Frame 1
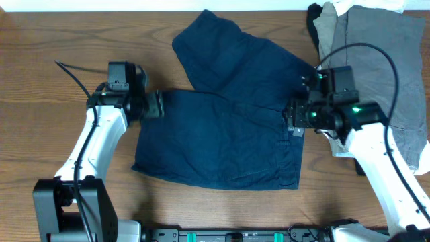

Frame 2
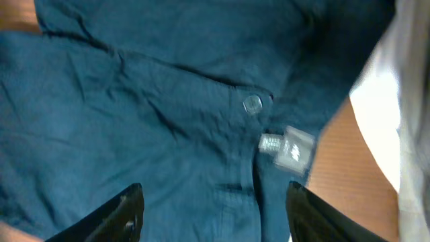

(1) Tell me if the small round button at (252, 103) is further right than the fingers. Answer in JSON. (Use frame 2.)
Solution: {"result": true}
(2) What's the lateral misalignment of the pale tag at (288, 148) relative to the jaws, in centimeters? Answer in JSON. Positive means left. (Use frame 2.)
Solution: {"left_cm": -7.4}
